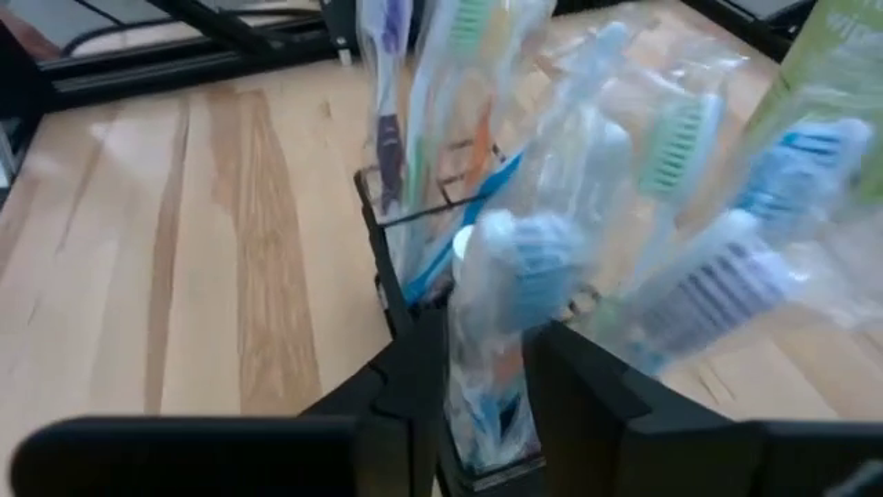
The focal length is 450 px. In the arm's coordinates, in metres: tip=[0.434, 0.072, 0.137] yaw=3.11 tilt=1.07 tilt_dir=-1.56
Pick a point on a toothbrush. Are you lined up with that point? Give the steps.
Toothbrush: pixel (687, 122)
Where the gripper would land, going straight down: (483, 378)
Offset right in the image ≈ 0.058 m
Offset up in the image ≈ 0.047 m
Image right, in the arm's axes = (cos(yaw), sin(yaw)) = (cos(3.11), sin(3.11)) = (-1.000, 0.032)
Image up, in the arm's axes = (-sin(yaw), cos(yaw)) = (-0.032, -1.000)
Move = offset right × image right + offset up × image up = 0.058 × (-1.000, 0.032) + 0.047 × (-0.032, -1.000) = (-0.060, -0.045) m
New position = tip + move = (0.434, 0.072) + (-0.060, -0.045) = (0.374, 0.027) m
Distance to move = √((-0.060)² + (-0.045)²) = 0.075 m
Lined up (within 0.02 m)? 0.075 ≥ 0.02, so no
